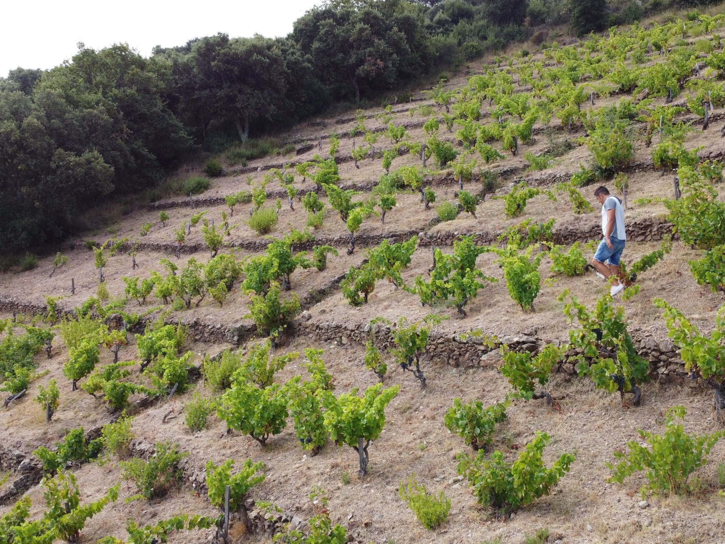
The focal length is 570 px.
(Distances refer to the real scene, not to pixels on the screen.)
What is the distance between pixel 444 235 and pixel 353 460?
6973mm

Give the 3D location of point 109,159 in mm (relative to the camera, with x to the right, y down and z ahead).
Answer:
(-10070, -4485, 23234)

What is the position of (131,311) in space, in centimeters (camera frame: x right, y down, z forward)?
(-551, 96, 1389)

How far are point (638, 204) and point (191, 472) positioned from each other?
916 cm

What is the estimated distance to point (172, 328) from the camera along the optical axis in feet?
37.5

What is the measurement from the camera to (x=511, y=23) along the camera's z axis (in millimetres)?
38412

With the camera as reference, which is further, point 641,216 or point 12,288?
point 12,288

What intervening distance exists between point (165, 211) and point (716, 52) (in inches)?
825

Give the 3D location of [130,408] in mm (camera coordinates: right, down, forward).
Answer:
(-4116, 2425, 10300)

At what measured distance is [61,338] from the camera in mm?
14460

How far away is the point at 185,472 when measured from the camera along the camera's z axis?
7.75 meters

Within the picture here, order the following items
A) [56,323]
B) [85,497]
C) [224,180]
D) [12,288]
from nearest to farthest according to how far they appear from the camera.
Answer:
[85,497] → [56,323] → [12,288] → [224,180]

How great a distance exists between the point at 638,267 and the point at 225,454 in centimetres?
628

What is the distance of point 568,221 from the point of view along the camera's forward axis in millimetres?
10994

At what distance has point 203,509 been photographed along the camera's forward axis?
708 centimetres

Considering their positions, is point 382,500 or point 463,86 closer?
point 382,500

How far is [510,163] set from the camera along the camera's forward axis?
1613cm

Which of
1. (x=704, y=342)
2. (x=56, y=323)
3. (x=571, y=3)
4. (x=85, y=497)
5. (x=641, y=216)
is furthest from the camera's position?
(x=571, y=3)

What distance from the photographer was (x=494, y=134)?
17.6 m

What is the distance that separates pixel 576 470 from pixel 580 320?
176 centimetres

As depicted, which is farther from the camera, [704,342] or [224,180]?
[224,180]

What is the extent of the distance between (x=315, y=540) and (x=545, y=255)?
23.2 feet

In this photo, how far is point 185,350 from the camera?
1192cm
